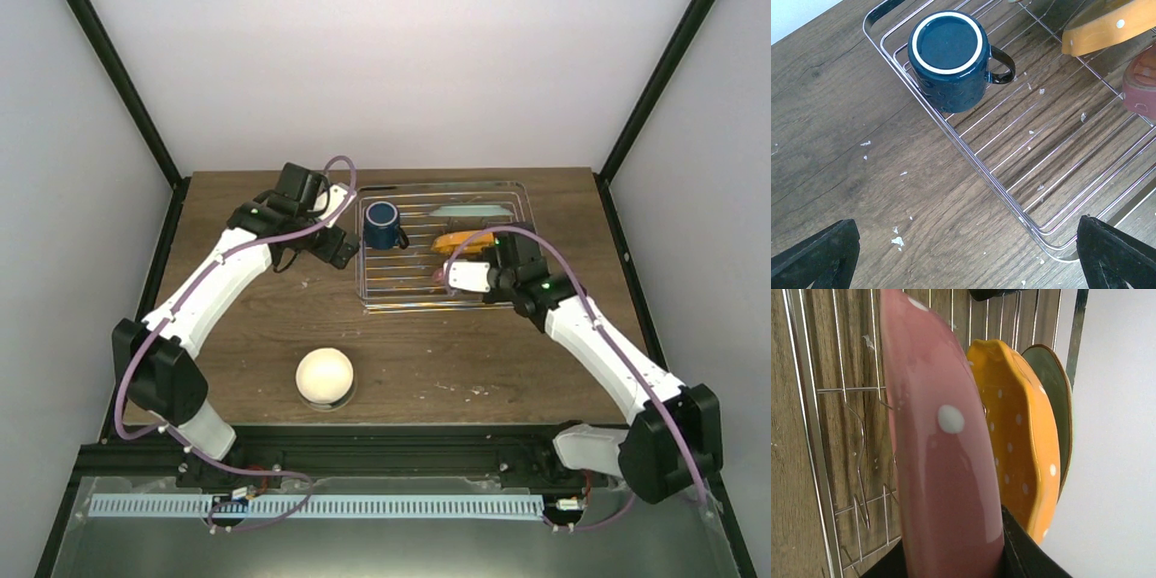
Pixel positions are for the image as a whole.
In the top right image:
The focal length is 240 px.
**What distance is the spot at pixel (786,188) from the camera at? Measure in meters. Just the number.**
0.32

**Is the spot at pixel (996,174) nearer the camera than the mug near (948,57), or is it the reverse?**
mug near (948,57)

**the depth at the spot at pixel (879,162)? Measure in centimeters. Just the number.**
32

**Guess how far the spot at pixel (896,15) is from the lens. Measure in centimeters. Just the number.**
38

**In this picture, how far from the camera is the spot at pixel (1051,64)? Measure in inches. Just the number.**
14

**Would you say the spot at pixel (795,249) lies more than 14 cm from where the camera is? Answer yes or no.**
no

